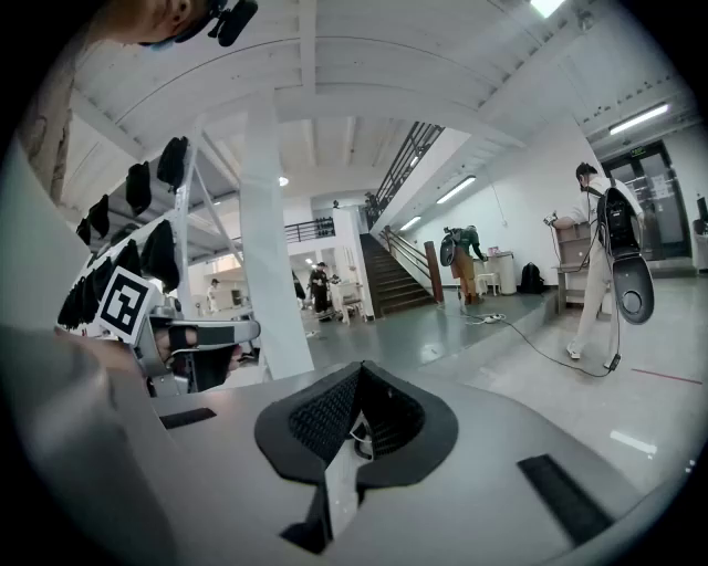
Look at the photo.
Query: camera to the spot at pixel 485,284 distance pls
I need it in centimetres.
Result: 293.5 centimetres
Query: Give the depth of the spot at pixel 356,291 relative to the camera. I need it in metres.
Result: 3.210 metres
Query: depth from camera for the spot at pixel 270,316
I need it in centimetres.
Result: 85.7 centimetres
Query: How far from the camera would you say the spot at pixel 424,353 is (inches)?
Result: 54.6 inches
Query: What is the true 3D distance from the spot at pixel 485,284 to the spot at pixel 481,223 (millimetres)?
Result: 1347 millimetres
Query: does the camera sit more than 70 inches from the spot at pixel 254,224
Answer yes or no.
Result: No
